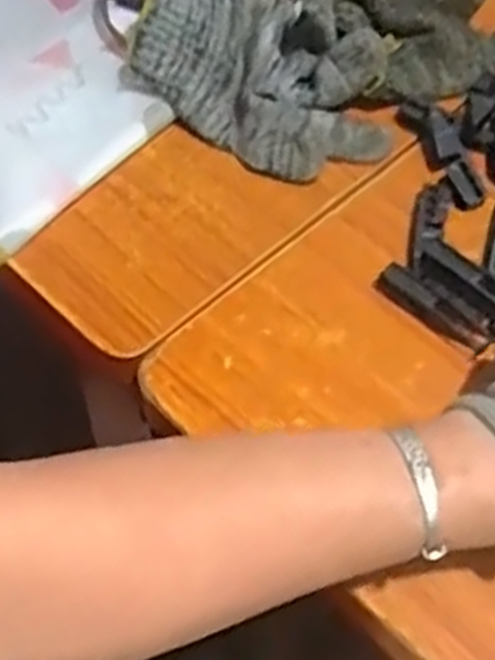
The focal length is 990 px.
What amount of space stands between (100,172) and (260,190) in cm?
9.0

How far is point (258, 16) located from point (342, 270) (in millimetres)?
164

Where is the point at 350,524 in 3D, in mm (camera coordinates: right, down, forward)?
(38, 72, 365)

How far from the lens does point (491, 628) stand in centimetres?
42.4

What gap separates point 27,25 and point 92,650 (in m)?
0.41

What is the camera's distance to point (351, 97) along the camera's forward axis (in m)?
0.57

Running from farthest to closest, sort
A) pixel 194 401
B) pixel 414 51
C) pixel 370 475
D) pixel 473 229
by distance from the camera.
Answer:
pixel 414 51, pixel 473 229, pixel 194 401, pixel 370 475

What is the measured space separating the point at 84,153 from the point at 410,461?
0.920 feet

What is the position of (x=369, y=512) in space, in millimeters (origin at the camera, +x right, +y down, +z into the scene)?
(45, 67, 365)

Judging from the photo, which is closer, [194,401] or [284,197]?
[194,401]

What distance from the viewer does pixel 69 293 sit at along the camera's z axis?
0.51 m

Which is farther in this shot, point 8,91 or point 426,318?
point 8,91

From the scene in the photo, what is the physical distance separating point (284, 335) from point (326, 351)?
2.3 centimetres

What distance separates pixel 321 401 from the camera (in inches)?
19.09

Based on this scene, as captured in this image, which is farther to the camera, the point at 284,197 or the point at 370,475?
the point at 284,197

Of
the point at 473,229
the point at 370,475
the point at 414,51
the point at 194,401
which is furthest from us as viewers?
the point at 414,51

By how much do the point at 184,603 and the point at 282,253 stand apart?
0.23m

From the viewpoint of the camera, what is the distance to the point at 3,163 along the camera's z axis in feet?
1.79

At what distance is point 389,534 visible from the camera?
14.50 inches

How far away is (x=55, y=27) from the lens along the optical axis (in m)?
0.61

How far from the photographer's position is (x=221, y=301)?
0.51m

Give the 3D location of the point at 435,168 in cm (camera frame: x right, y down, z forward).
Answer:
(10.7, -9.2, 55.5)

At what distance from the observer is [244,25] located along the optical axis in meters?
0.57
